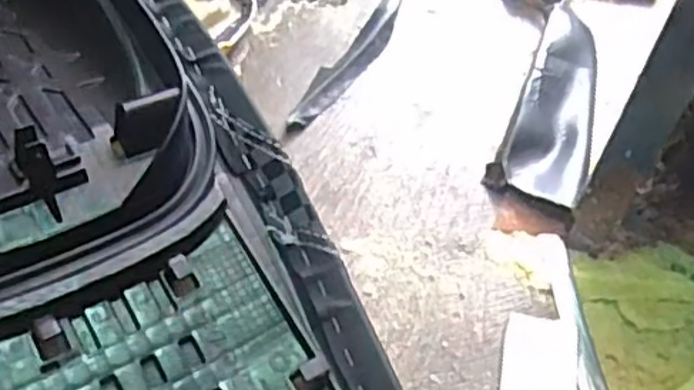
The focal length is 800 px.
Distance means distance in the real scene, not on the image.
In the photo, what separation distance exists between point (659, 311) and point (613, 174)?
0.586ft

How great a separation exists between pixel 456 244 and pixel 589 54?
13.95 inches

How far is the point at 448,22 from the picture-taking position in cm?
115.1

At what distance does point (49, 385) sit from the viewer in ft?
1.276

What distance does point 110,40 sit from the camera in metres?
0.481

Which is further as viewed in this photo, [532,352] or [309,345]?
[532,352]

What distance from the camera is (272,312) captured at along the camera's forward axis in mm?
434

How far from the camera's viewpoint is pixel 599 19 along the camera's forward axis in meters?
1.212

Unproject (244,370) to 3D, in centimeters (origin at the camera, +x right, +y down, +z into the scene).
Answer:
(-5.4, 9.2, 42.0)

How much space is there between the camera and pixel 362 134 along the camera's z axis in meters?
1.013

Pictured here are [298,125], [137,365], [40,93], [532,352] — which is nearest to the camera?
[137,365]

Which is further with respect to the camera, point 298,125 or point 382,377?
point 298,125

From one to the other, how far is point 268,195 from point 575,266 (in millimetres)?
557

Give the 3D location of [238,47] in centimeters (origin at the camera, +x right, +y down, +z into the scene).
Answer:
(-14.7, -20.1, 107.3)

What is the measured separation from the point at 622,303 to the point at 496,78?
0.361 meters

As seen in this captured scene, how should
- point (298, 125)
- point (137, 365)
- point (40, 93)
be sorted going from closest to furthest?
1. point (137, 365)
2. point (40, 93)
3. point (298, 125)

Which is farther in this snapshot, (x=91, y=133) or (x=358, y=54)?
(x=358, y=54)

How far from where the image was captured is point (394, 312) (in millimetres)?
861

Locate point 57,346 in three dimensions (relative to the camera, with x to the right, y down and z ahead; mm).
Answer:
(-145, 76, 398)

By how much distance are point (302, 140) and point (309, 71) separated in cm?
12.4

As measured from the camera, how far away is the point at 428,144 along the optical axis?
101.6 cm

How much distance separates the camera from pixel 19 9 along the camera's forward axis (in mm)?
512

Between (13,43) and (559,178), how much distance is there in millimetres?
668
